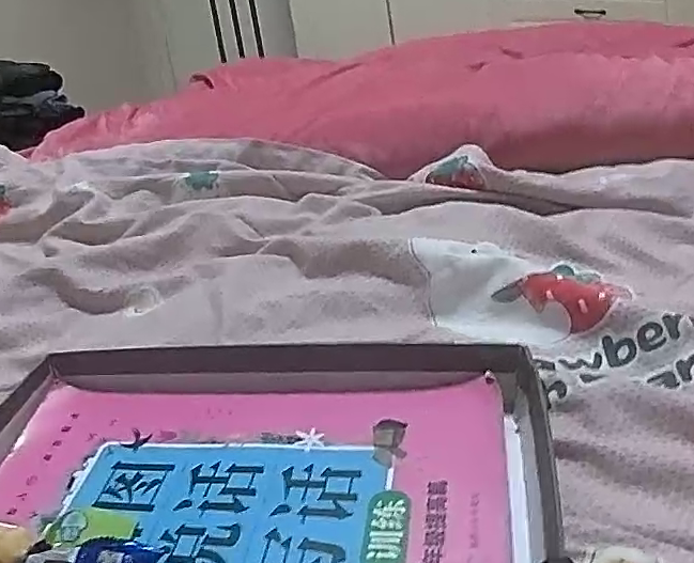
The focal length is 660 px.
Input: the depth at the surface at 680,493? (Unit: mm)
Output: 264 mm.
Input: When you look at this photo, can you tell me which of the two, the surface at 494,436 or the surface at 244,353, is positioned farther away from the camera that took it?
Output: The surface at 244,353.
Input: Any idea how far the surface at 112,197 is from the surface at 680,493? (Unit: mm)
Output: 599 mm.
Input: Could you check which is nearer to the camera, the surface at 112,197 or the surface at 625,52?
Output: The surface at 112,197.
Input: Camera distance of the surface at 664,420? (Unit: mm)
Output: 298 mm.
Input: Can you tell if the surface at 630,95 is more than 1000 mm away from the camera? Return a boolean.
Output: False
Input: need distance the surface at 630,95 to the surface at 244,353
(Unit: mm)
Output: 593 mm.
